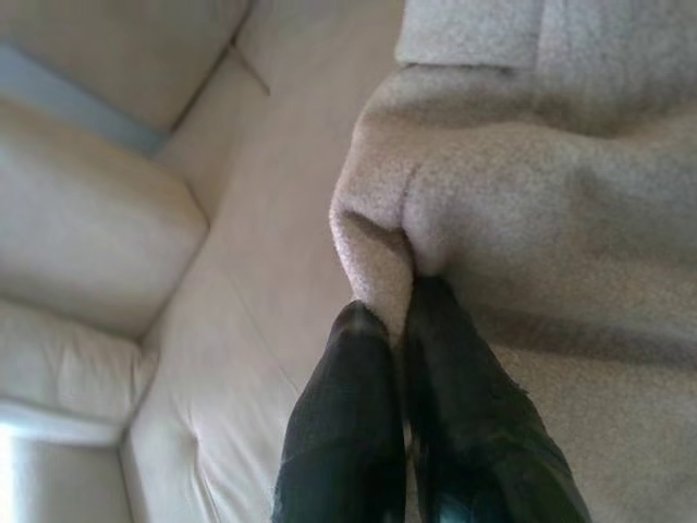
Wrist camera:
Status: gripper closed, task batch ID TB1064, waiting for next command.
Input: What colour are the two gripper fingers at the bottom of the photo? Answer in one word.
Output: Black
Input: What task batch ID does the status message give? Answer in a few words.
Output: TB1064
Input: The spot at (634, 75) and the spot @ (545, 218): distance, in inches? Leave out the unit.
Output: 1.1
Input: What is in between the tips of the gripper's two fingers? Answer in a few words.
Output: A fold of fuzzy cloth
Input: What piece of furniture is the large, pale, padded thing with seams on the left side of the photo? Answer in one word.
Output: Sofa
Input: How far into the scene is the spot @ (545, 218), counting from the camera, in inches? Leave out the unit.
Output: 2.8
